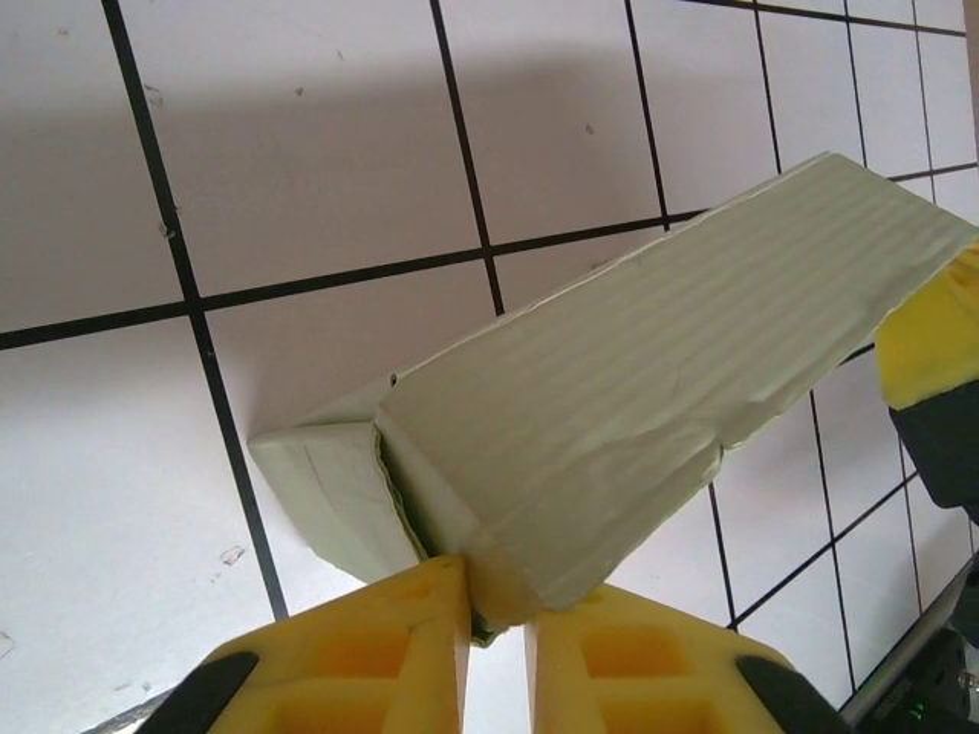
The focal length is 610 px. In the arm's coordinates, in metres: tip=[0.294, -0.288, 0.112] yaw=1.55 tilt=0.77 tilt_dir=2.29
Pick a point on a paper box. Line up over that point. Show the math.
Paper box: pixel (539, 447)
Spot straight below the gripper: (391, 543)
Offset right in the image ≈ 0.004 m
Offset up in the image ≈ 0.022 m
Image right, in the arm's axes = (cos(yaw), sin(yaw)) = (cos(1.55), sin(1.55)) = (0.021, 1.000)
Image up, in the arm's axes = (-sin(yaw), cos(yaw)) = (-1.000, 0.021)
Move = offset right · image right + offset up · image up = 0.004 · (0.021, 1.000) + 0.022 · (-1.000, 0.021) = (-0.022, 0.004) m
Goal = tip + move = (0.294, -0.288) + (-0.022, 0.004) = (0.272, -0.284) m
Length of the move = √((-0.022)² + 0.004²) = 0.022 m
Lined up to begin with (within 0.02 m)? 0.022 ≥ 0.02, so no
